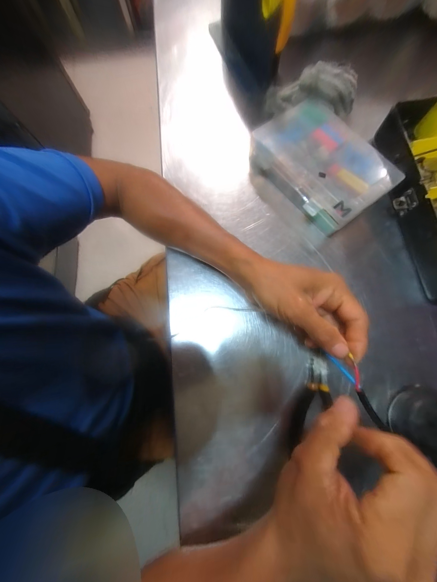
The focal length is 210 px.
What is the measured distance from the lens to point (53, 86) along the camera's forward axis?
107.2 cm

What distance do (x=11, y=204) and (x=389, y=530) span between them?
345 mm

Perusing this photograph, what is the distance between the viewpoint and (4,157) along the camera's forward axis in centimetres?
18.5

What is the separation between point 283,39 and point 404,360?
0.472 meters

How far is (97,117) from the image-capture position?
127.1cm

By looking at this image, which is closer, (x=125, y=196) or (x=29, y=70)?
(x=125, y=196)

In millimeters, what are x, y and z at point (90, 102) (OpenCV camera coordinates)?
(-728, -1074, 1200)

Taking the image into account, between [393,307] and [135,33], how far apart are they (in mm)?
2140

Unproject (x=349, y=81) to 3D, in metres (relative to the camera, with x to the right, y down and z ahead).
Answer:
(0.203, -0.323, 0.325)

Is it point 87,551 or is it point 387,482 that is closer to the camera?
point 387,482

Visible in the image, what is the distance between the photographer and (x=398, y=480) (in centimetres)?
12.2

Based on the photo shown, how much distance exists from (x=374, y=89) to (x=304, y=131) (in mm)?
303

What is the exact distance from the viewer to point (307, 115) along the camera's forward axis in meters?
0.317

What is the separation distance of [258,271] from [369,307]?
7.68 inches

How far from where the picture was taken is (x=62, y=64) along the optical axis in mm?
1075

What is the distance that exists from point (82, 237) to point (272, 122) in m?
1.091

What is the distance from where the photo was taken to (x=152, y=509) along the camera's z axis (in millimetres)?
701

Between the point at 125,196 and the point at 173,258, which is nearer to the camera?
the point at 125,196

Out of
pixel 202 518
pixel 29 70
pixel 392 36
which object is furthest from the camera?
pixel 29 70

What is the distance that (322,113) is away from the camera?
318 millimetres

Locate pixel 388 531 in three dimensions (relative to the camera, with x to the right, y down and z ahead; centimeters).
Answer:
(9.0, 12.7, 11.1)

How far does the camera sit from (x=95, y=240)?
110.9 cm

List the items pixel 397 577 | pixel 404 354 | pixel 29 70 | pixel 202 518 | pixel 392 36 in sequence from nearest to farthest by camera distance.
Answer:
pixel 397 577
pixel 202 518
pixel 404 354
pixel 392 36
pixel 29 70
